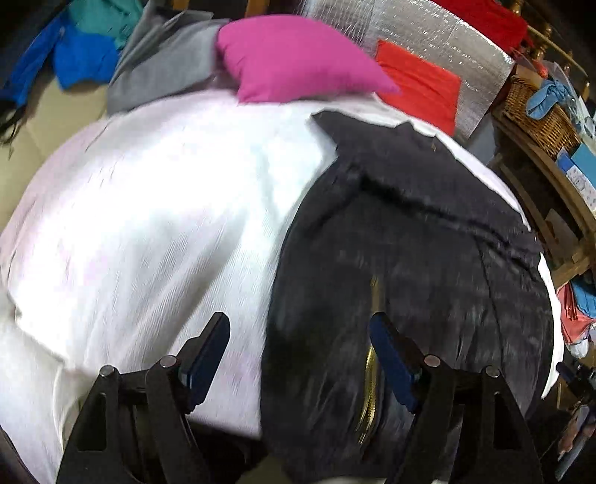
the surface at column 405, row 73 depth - 60 centimeters
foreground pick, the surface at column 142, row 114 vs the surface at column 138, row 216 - the surface at column 138, row 216
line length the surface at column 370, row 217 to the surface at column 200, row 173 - 20 centimeters
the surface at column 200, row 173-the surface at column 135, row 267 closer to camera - the surface at column 135, row 267
